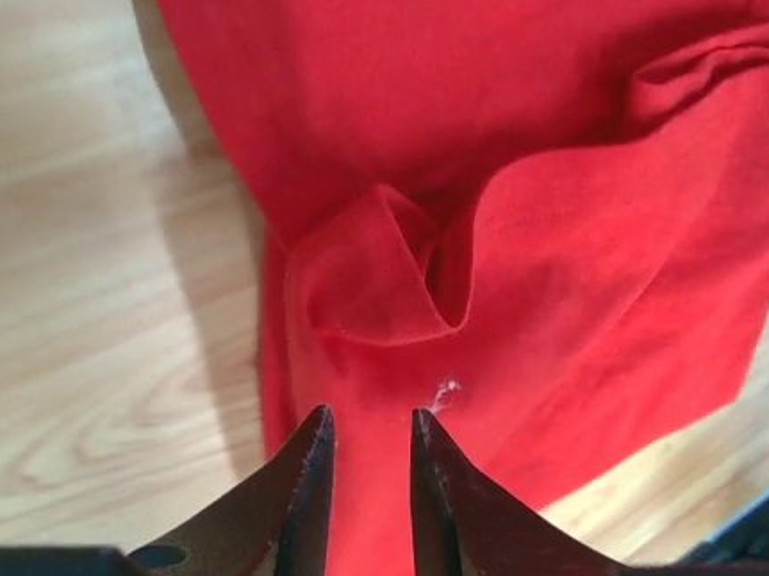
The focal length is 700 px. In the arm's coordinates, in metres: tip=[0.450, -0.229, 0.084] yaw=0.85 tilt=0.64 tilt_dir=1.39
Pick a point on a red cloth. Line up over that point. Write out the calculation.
Red cloth: at (536, 138)
Where the gripper would land: (290, 348)
Gap right in the image ≈ 0.094 m
Gap up in the image ≈ 0.036 m
Image right, in the arm's axes = (cos(yaw), sin(yaw)) = (cos(0.85), sin(0.85)) = (0.660, 0.751)
Image up, in the arm's axes = (-sin(yaw), cos(yaw)) = (-0.751, 0.660)
Move = gap right × image right + gap up × image up = 0.094 × (0.660, 0.751) + 0.036 × (-0.751, 0.660) = (0.035, 0.094) m
Goal = tip + move = (0.450, -0.229) + (0.035, 0.094) = (0.485, -0.135) m
Distance to move = √(0.035² + 0.094²) = 0.100 m
Already lined up (within 0.02 m)? 0.100 ≥ 0.02, so no
